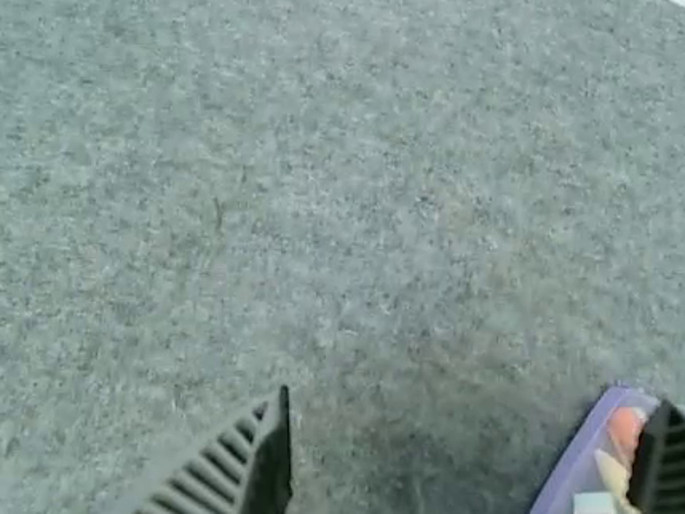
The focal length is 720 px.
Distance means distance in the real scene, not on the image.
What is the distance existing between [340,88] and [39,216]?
16.2cm

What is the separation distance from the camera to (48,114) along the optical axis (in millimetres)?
334

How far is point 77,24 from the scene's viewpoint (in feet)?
1.180

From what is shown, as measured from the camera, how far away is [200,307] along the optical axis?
308 mm

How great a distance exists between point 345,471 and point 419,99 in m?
0.202

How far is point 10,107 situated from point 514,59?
0.268m

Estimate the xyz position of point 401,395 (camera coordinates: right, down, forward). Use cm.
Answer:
(2.6, 6.0, 31.1)

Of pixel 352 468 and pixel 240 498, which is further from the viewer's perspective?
pixel 352 468

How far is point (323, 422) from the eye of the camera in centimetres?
29.8

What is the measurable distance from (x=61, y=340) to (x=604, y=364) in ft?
0.802

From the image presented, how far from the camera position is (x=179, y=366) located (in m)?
0.295

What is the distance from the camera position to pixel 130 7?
0.372 meters

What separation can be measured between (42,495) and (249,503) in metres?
0.194

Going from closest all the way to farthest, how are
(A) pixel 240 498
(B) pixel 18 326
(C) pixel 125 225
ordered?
(A) pixel 240 498
(B) pixel 18 326
(C) pixel 125 225

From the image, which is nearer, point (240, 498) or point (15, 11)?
point (240, 498)

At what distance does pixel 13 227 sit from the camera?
30.5 cm

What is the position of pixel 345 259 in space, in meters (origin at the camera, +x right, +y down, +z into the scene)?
(0.001, 0.001, 0.336)

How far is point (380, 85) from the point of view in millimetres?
388

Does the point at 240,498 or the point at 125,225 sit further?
the point at 125,225

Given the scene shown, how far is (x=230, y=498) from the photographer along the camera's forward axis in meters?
0.101

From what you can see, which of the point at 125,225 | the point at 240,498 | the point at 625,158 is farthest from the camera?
the point at 625,158

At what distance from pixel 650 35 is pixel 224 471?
442 millimetres

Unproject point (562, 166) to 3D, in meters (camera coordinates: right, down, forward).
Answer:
(0.119, -0.049, 0.392)
